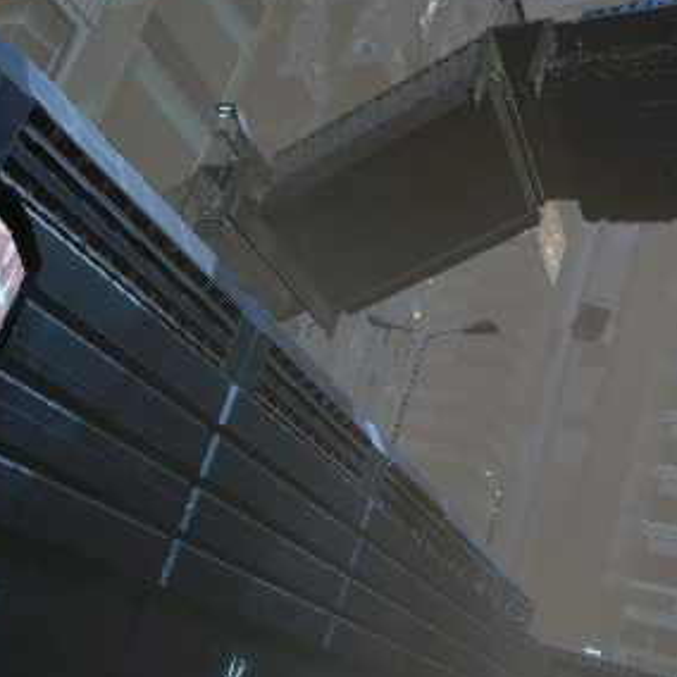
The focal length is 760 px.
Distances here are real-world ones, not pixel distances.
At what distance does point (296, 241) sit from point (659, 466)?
66.7m

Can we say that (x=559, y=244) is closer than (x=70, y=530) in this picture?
No

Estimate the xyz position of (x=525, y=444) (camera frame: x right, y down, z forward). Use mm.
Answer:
(18243, 10718, 74500)

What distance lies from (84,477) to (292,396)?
18.6ft

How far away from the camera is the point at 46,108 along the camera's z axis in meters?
10.3

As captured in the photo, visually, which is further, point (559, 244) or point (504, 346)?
point (559, 244)

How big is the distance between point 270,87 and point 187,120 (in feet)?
60.9

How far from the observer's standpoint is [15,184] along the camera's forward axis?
975 cm

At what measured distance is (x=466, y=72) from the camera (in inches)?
718

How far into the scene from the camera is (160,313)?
1193 cm

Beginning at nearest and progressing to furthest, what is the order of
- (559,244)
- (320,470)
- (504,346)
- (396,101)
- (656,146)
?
(320,470)
(656,146)
(396,101)
(504,346)
(559,244)

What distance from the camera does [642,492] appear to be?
77999 millimetres

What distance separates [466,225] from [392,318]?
29609 mm

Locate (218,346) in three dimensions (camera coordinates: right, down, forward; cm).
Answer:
(-211, 22, 1338)

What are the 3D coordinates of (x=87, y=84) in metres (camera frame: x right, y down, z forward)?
(-10.31, -10.05, 32.91)

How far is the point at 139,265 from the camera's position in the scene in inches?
455

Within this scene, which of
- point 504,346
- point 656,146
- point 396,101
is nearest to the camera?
point 656,146

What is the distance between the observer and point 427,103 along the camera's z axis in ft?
59.7

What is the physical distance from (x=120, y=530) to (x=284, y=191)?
10.4 metres

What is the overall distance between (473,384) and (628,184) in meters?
52.3

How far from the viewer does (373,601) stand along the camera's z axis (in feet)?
58.6

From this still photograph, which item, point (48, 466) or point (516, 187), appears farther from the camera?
point (516, 187)

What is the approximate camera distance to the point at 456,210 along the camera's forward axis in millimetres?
20190
